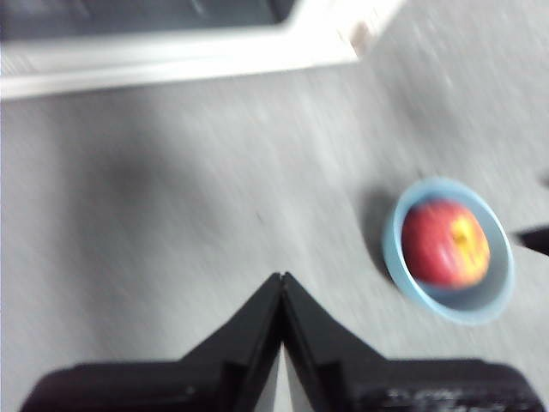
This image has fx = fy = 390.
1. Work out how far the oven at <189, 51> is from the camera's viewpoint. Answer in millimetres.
325
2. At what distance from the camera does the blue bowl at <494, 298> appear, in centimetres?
34
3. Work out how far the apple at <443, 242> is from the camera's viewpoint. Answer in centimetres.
34
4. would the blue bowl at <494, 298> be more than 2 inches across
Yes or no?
yes
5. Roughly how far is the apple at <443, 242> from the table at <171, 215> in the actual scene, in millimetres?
235
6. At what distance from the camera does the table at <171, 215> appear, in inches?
13
